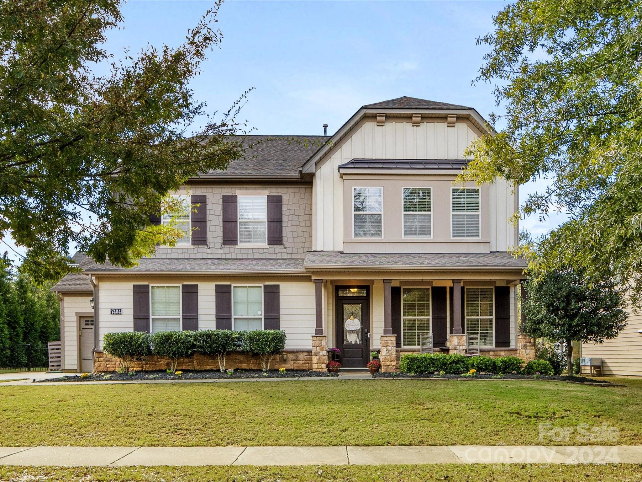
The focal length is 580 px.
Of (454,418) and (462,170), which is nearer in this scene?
(454,418)

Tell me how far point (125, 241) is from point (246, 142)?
12129mm

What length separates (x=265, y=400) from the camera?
11.1 m

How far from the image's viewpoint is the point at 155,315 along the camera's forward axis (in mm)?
17047

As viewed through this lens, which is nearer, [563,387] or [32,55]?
[32,55]

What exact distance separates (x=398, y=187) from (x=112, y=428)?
10.4 meters

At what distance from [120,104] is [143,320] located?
1097 cm

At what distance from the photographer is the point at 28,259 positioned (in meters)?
8.73

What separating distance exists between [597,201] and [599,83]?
2.02 metres

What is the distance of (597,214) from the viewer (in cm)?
822

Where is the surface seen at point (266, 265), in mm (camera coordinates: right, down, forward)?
(-1602, 734, 17031)

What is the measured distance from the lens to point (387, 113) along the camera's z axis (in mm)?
17047

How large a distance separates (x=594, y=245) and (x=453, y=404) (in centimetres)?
398

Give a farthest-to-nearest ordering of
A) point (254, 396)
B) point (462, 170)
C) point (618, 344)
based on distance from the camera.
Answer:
point (618, 344) → point (462, 170) → point (254, 396)

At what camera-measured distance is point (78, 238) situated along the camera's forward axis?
832 centimetres

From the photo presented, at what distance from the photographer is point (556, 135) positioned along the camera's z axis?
33.3 feet

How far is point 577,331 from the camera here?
14.8 metres

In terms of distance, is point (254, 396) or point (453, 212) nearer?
point (254, 396)

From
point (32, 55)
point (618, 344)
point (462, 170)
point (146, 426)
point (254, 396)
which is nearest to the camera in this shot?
point (32, 55)

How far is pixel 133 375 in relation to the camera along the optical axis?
50.7 ft

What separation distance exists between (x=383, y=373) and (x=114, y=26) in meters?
10.7

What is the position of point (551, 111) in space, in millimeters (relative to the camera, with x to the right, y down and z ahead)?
(4074, -2282, 10203)

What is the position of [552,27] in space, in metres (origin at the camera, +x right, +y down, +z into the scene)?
(4.09, -3.77, 10.23)
